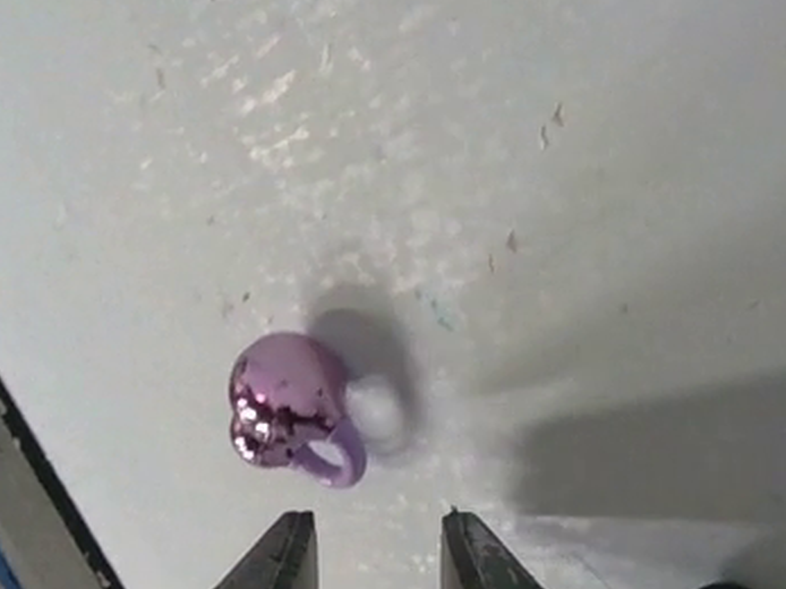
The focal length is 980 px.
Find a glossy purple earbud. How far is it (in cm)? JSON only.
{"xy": [291, 372], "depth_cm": 15.1}
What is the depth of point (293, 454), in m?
0.156
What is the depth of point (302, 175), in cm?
14.2
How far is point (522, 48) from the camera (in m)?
0.110
